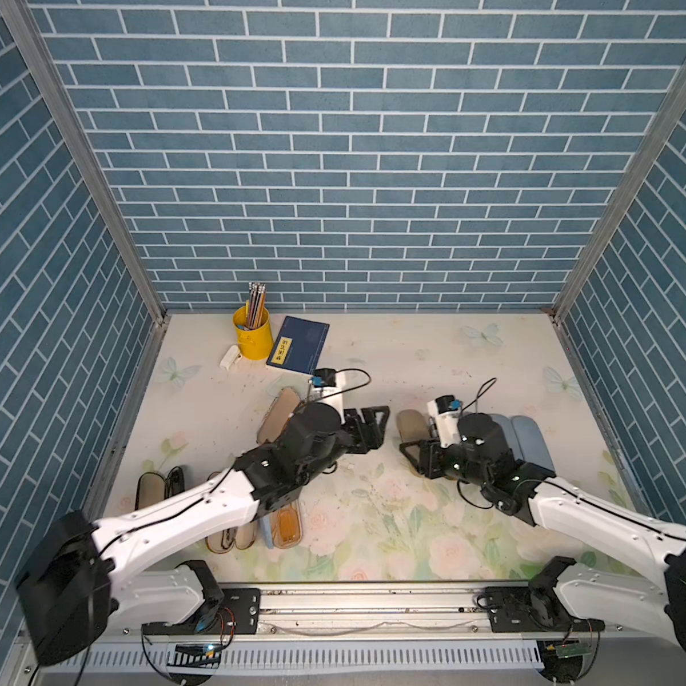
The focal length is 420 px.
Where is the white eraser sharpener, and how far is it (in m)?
(232, 358), 1.088 m
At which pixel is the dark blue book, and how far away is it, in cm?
(298, 346), 113.5 cm
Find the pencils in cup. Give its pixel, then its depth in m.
(256, 290), 1.043 m
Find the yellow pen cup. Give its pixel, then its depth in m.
(254, 345), 1.064 m
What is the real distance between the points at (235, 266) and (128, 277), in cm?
28.1
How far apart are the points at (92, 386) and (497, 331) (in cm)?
104.0
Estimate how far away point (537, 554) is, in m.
0.81
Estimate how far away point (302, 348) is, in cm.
113.3
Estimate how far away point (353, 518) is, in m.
0.86
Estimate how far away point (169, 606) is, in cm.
57.9
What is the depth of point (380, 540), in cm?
83.6
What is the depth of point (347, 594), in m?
0.78
